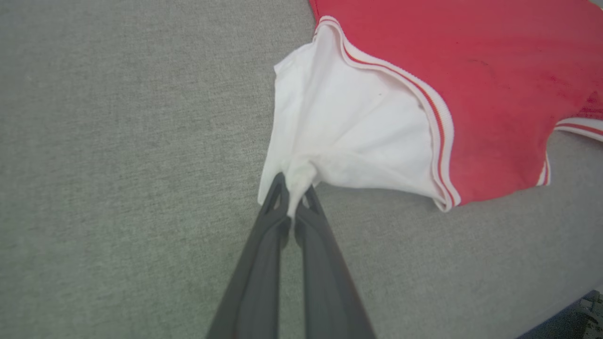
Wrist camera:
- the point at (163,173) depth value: 5.2 in
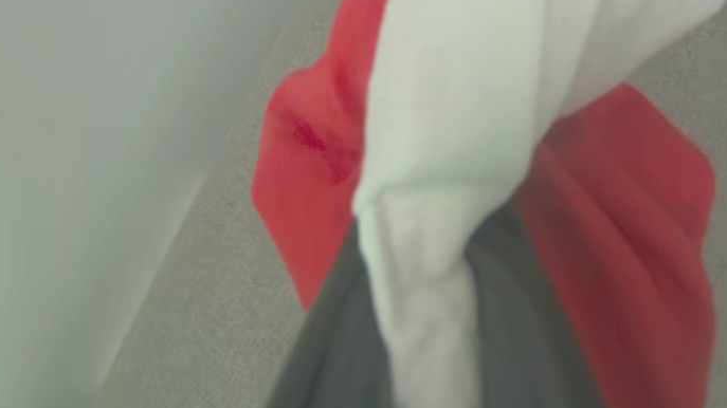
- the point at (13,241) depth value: 18.8 in
